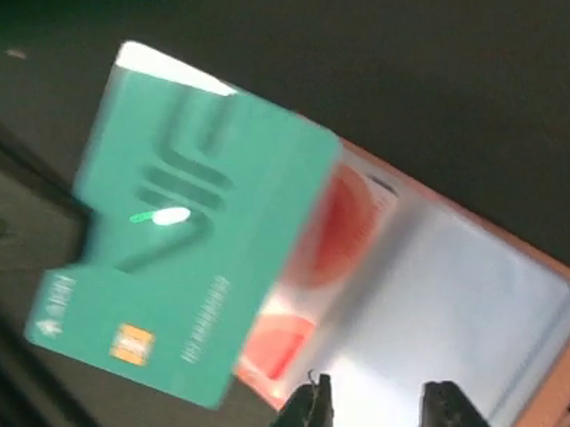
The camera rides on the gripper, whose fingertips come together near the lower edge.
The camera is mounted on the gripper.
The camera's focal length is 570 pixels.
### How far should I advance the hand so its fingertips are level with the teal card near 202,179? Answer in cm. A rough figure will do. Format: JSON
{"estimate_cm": 5}

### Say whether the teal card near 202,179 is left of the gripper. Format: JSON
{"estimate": true}

